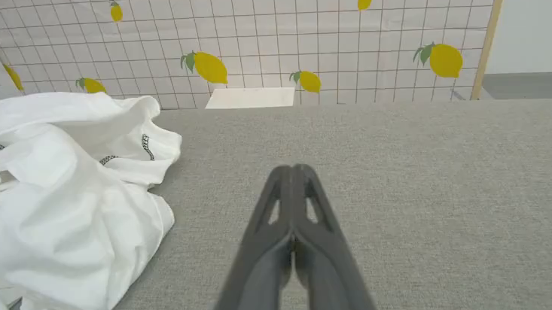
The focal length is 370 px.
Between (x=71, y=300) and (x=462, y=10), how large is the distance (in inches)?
35.86

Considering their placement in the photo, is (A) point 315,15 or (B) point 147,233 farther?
(A) point 315,15

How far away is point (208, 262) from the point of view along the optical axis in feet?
0.894

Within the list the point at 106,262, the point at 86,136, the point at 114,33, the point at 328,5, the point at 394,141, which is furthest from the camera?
the point at 114,33

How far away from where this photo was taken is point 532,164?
328 millimetres

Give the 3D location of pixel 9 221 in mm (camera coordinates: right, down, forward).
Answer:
(-153, 38, 209)

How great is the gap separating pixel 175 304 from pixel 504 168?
11.65 inches

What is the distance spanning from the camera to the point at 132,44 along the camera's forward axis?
0.941m

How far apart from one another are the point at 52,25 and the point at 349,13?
29.16 inches

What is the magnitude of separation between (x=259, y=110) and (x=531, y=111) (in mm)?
315

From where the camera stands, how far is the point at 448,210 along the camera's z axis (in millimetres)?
290

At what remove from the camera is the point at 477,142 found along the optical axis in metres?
0.362

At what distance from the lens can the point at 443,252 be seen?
0.260 m

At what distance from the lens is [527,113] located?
40.4 centimetres

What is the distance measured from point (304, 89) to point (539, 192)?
727 mm

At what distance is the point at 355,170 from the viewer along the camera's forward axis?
0.341 meters

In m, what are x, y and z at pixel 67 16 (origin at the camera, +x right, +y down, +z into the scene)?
(-0.520, -0.346, 0.907)

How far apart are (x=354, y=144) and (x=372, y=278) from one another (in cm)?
15.7

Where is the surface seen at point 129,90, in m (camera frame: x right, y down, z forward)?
(-0.411, -0.181, 1.030)

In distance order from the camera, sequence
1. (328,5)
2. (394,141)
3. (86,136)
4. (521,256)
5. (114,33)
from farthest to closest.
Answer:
1. (114,33)
2. (328,5)
3. (394,141)
4. (86,136)
5. (521,256)

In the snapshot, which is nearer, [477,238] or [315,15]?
[477,238]

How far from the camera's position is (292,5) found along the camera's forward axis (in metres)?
0.851

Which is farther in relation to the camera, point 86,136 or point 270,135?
point 270,135
